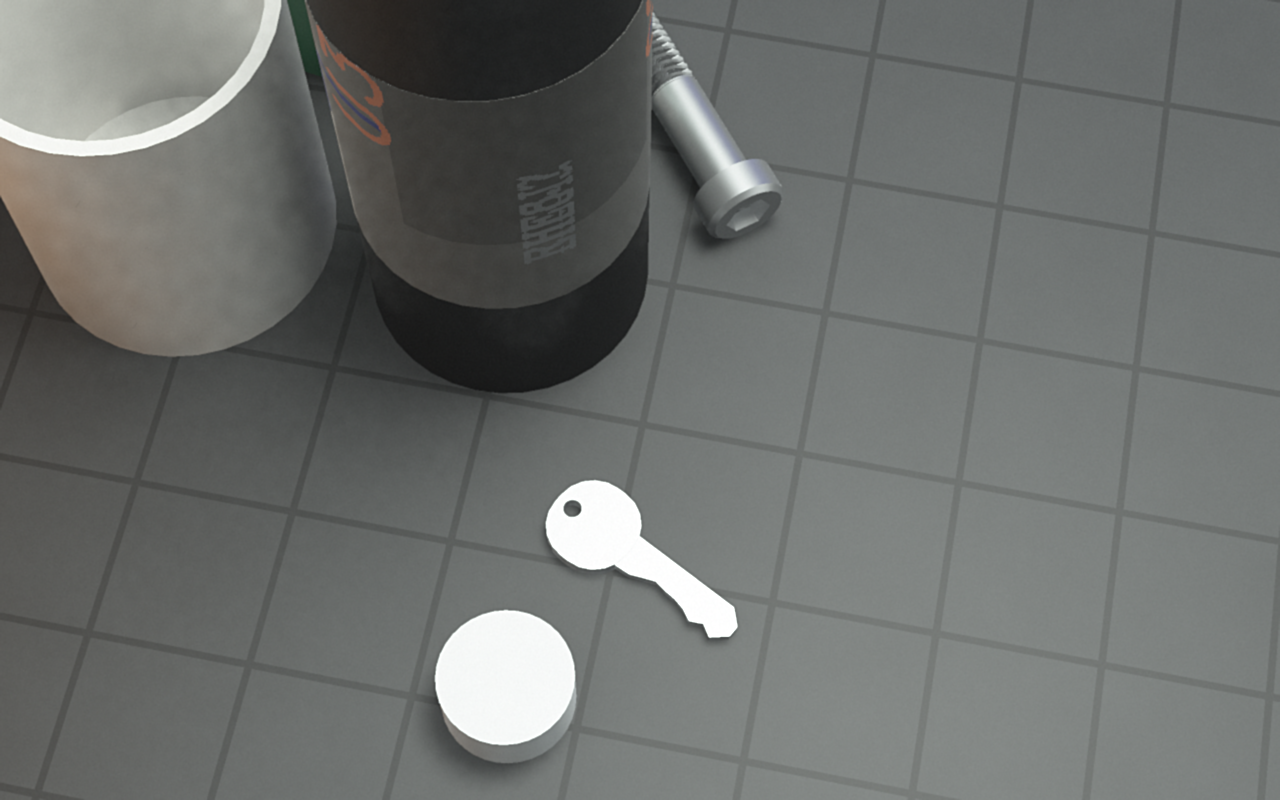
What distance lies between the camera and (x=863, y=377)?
1.523 ft

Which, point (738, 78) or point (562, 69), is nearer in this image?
point (562, 69)

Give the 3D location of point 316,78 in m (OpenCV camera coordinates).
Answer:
(-0.073, -0.073, 0.495)

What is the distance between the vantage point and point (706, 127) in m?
0.472

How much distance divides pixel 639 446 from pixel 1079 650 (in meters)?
0.099

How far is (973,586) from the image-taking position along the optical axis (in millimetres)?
445

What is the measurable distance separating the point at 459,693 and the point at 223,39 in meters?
0.150

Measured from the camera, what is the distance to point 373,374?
1.523ft

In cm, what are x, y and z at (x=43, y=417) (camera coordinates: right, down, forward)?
(-12.6, 0.4, 46.0)

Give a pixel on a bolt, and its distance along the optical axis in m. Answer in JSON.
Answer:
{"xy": [709, 148], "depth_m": 0.470}

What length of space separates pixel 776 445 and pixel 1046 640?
0.068 meters

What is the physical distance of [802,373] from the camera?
46.5 cm

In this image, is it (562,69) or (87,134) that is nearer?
(562,69)

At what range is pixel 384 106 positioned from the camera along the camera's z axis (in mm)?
367

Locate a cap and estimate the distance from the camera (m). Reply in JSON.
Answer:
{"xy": [506, 686], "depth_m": 0.421}

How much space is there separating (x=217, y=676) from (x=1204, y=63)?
258 millimetres

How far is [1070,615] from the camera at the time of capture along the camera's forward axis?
44.2 centimetres

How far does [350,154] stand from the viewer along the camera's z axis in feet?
1.310

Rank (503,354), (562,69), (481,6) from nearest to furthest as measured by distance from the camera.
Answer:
1. (481,6)
2. (562,69)
3. (503,354)
